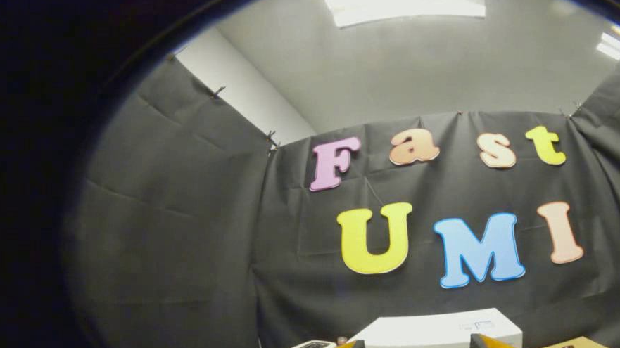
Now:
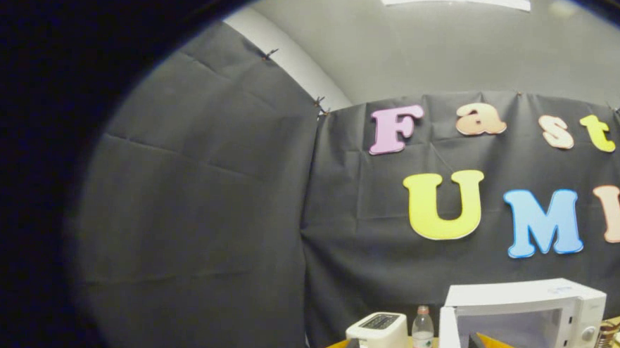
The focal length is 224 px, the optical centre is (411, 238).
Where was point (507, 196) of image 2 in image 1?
[437, 226]
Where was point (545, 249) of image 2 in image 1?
[480, 278]
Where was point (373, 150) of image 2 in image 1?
[312, 186]
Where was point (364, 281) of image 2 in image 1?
[306, 312]
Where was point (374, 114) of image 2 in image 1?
[316, 149]
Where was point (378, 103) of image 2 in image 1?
[321, 136]
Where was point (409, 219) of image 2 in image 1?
[341, 255]
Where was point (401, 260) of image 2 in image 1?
[336, 293]
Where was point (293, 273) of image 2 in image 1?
[246, 304]
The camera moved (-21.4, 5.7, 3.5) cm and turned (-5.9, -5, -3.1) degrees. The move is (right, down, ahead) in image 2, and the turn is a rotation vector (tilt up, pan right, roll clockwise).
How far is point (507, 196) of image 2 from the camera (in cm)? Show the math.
In image 1: (437, 226)
Lens distortion: too large to triangulate
Depth ≈ 88.2 cm
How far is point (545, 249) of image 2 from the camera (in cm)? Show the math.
In image 1: (480, 278)
Lens distortion: too large to triangulate
Depth ≈ 82.4 cm
